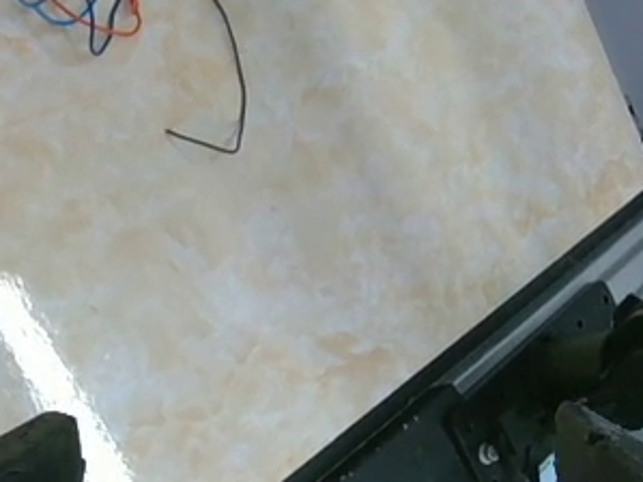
Input: Taking depth into account, what's the distance between pixel 398,287 and pixel 248,463? Measure in cm. Roughly is fine.
Output: 15 cm.
Input: Taking depth into account, what's the distance between pixel 478,136 and pixel 190,418? Measure in cm. Roughly is fine.
Output: 30 cm.
Input: Taking depth into account, what's the distance between pixel 276,293 and pixel 33,175? Measure in cm. Roughly is fine.
Output: 14 cm.
Input: Is pixel 478,136 located more distant from the camera compared to pixel 190,418? Write 1 for yes and 0 for no.
Output: 1
Input: Is pixel 532,248 or is pixel 33,175 the farther one from the camera?
Output: Pixel 532,248.
Input: From the camera, how far is pixel 398,287? Measure in cm. Roughly is fine.
Output: 51 cm.
